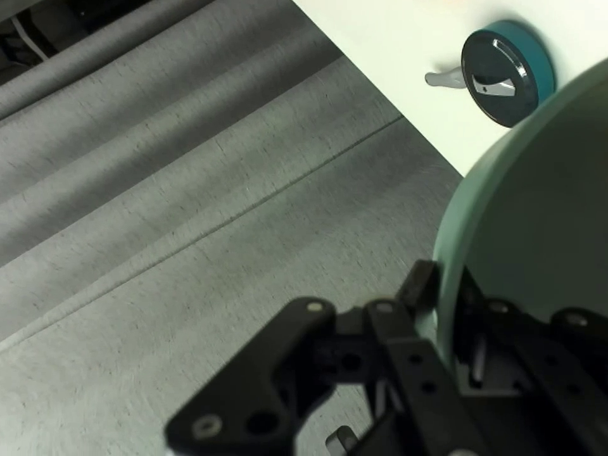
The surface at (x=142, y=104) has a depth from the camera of 1.258 meters.
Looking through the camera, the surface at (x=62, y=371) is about 1.053 meters away.
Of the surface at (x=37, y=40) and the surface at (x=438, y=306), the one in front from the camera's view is the surface at (x=438, y=306).
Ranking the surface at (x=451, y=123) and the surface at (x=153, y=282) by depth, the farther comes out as the surface at (x=153, y=282).
